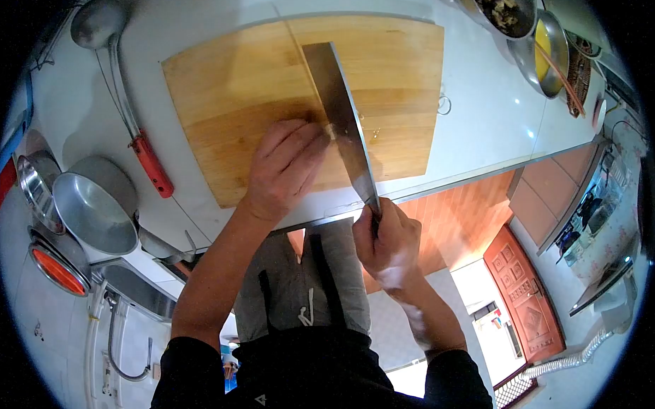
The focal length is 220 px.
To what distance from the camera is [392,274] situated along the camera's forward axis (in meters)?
0.24

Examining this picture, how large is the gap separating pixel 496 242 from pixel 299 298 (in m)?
2.86

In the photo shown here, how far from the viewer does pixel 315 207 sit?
0.38 meters

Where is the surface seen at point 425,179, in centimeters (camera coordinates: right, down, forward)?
(17.9, -4.6, 36.9)

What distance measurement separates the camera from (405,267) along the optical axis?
24.0 centimetres

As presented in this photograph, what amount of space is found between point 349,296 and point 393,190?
0.994 ft

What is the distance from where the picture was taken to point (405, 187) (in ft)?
1.21

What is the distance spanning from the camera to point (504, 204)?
1.71 metres

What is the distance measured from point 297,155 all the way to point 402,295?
22.3 cm

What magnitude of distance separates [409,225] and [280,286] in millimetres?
367

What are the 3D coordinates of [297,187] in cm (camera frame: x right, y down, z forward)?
(-3.1, -1.8, 22.2)

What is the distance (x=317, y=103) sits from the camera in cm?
22.1

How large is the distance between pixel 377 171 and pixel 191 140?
0.875ft

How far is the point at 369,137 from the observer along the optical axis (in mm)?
279

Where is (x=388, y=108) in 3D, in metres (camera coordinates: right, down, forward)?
(0.077, -0.122, 0.248)

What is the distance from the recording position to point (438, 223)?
1.79 m

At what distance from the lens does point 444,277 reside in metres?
2.21

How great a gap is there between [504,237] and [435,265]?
38.89 inches
